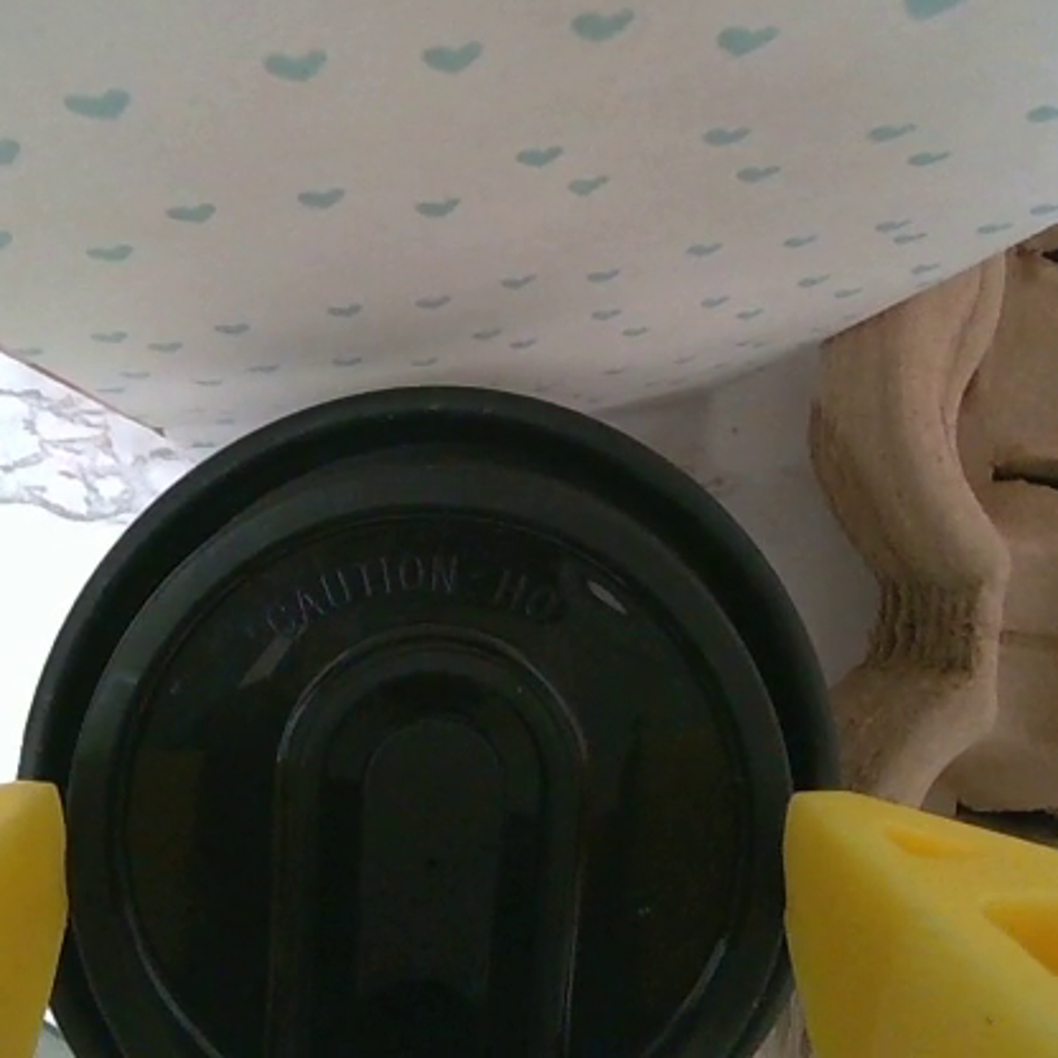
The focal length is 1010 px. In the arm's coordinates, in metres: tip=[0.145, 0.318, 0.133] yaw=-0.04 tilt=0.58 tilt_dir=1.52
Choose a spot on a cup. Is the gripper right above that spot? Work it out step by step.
Cup: pixel (433, 779)
Going straight down, the gripper lands at: (424, 836)
Error right in the picture ≈ 0.001 m
Error up in the picture ≈ 0.005 m
Picture right, in the arm's axes = (cos(yaw), sin(yaw)) = (cos(-0.04), sin(-0.04)) = (0.999, -0.040)
Picture up, in the arm's axes = (-sin(yaw), cos(yaw)) = (0.040, 0.999)
Move = error right · picture right + error up · picture up = 0.001 · (0.999, -0.040) + 0.005 · (0.040, 0.999) = (0.001, 0.005) m
Target = tip + move = (0.145, 0.318) + (0.001, 0.005) = (0.146, 0.323) m
Length of the move = √(0.001² + 0.005²) = 0.005 m
Lined up (within 0.02 m)? 0.005 < 0.02, so yes
